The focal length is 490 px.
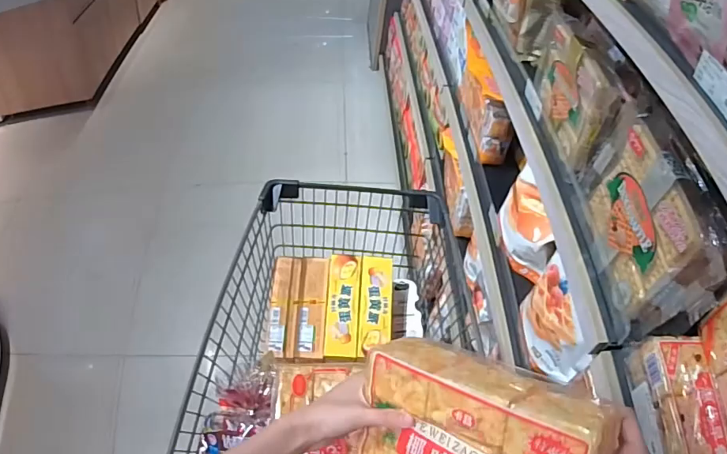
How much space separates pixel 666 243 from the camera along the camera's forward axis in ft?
1.546

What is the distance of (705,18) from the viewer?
0.363 m

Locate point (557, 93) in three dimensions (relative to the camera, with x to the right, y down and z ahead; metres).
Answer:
(0.304, -0.227, 0.720)

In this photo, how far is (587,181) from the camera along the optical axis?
25.84 inches

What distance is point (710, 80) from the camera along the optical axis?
381 millimetres

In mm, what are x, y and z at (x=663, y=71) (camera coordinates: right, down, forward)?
(311, -183, 430)

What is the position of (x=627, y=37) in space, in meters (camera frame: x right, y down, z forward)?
(0.304, -0.242, 0.488)

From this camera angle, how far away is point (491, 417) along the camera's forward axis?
345mm

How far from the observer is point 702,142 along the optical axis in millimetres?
365

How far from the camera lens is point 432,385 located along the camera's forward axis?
0.389m

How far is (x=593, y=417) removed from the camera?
0.310m

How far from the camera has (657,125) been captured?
541mm
